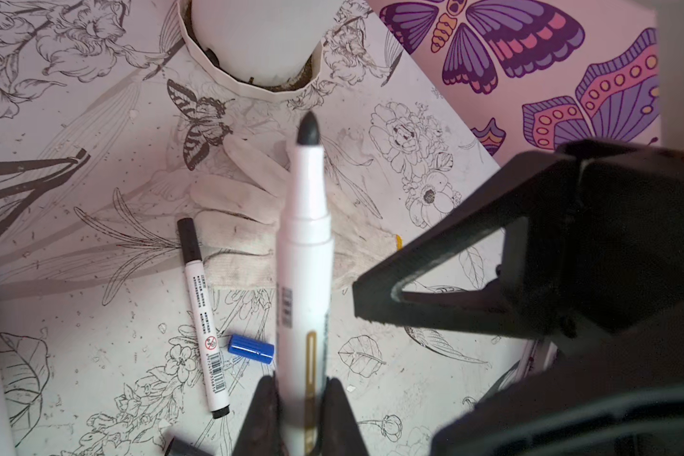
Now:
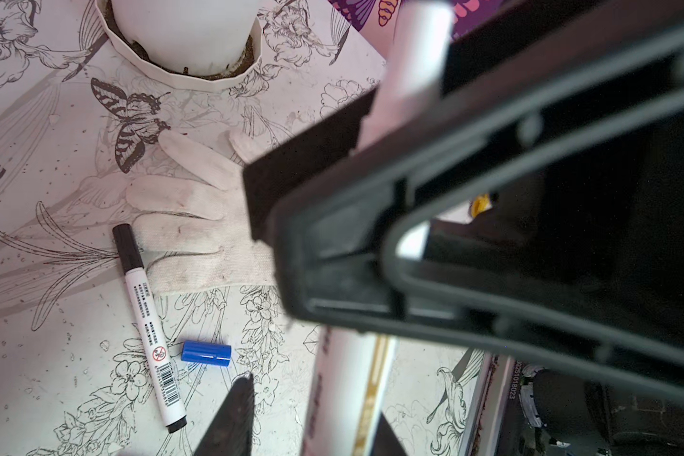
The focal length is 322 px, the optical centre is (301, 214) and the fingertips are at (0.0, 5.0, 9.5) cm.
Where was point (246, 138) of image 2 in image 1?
[300, 149]
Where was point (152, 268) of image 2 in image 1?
[209, 262]
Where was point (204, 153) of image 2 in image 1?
[261, 159]
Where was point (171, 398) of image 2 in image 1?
[218, 386]
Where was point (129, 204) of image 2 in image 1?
[192, 200]
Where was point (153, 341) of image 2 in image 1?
[206, 330]
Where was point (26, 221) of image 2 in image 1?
[104, 204]
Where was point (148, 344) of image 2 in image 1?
[202, 333]
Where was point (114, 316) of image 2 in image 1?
[172, 301]
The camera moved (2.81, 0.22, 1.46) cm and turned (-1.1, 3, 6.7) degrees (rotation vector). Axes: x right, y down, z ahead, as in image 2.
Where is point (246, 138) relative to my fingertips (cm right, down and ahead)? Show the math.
Same point in image 1: (300, 149)
Lens distortion: small
Corrected for the turn = (300, 149) rotated by (1.1, -3, -6.7) degrees = (275, 144)
Parallax in x = 275 - 246 = 29 px
Pixels from centre = 275 - 301 = -26 px
Depth = (focal length · move right - pixels from centre · move ahead) / parallax = (322 · 2.81 - (-26) · 1.46) / 29 = (904.82 - (-37.96)) / 29 = 942.78 / 29 = 32.5 cm
Right of the camera ≈ -5.5 cm
Down from the camera ≈ -7.2 cm
Offset = (right, down, depth) - fingertips = (-5.5, -7.2, 32.5) - (0.0, 5.0, 9.5) = (-5.5, -12.2, 23.0) cm
Between the fingers? no
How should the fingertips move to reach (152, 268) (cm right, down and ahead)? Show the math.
Same point in image 1: (209, 262)
Lens distortion: small
Corrected for the turn = (209, 262) rotated by (1.1, -3, -6.7) degrees = (197, 268)
Parallax in x = 197 - 152 = 45 px
Pixels from centre = 197 - 301 = -104 px
Depth = (focal length · move right - pixels from centre · move ahead) / parallax = (322 · 2.81 - (-104) · 1.46) / 45 = (904.82 - (-151.84)) / 45 = 1056.66 / 45 = 23.5 cm
Right of the camera ≈ -10.8 cm
Down from the camera ≈ 3.7 cm
Offset = (right, down, depth) - fingertips = (-10.8, 3.7, 23.5) - (0.0, 5.0, 9.5) = (-10.8, -1.3, 14.0) cm
Between the fingers? no
